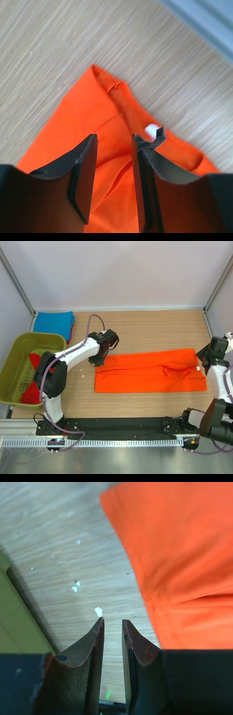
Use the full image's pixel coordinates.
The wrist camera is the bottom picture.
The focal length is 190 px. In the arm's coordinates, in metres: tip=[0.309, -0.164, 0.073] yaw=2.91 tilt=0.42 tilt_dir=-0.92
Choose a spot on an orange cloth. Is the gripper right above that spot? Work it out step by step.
Orange cloth: at (196, 555)
Going straight down, the gripper lands at: (135, 583)
Error right in the picture ≈ 0.051 m
Error up in the picture ≈ 0.039 m
Picture right, in the arm's axes = (cos(yaw), sin(yaw)) = (cos(2.91), sin(2.91)) = (-0.973, 0.230)
Picture up, in the arm's axes = (-sin(yaw), cos(yaw)) = (-0.230, -0.973)
Move = error right × picture right + error up × picture up = 0.051 × (-0.973, 0.230) + 0.039 × (-0.230, -0.973) = (-0.059, -0.026) m
Target = tip + move = (0.309, -0.164) + (-0.059, -0.026) = (0.250, -0.190) m
Distance to move = √((-0.059)² + (-0.026)²) = 0.064 m
Lined up (within 0.02 m)? 0.064 ≥ 0.02, so no
